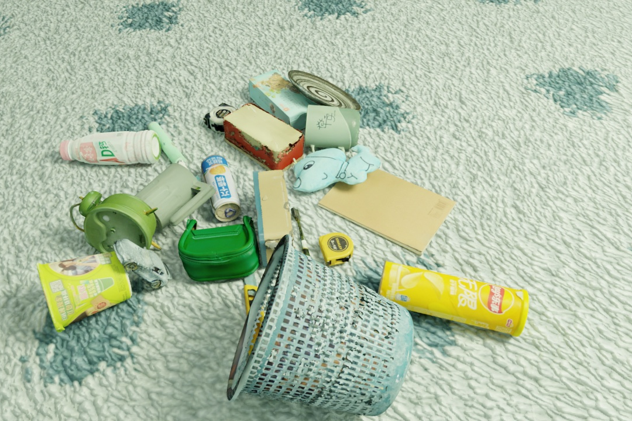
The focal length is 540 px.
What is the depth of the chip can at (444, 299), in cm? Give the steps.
Edges: (380, 282), (527, 315)
Actual size across the view ~ 23.1 cm
Size in the image = sqrt((527 - 380)**2 + (315 - 282)**2) = 151 px
Distance from the camera = focal length * actual size / size in the image = 540 * 23.1 / 151 = 82.6 cm
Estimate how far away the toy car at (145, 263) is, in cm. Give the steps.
Edges: (113, 244), (167, 281)
Actual size across the view ~ 10.5 cm
Size in the image = sqrt((167 - 113)**2 + (281 - 244)**2) = 65 px
Distance from the camera = focal length * actual size / size in the image = 540 * 10.5 / 65 = 87.2 cm
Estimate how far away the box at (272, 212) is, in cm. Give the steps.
Edges: (258, 171), (265, 266)
Actual size across the view ~ 16.7 cm
Size in the image = sqrt((265 - 258)**2 + (266 - 171)**2) = 95 px
Distance from the camera = focal length * actual size / size in the image = 540 * 16.7 / 95 = 94.9 cm
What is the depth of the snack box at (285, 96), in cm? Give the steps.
Edges: (249, 79), (305, 123)
Actual size across the view ~ 15.9 cm
Size in the image = sqrt((305 - 249)**2 + (123 - 79)**2) = 71 px
Distance from the camera = focal length * actual size / size in the image = 540 * 15.9 / 71 = 120.9 cm
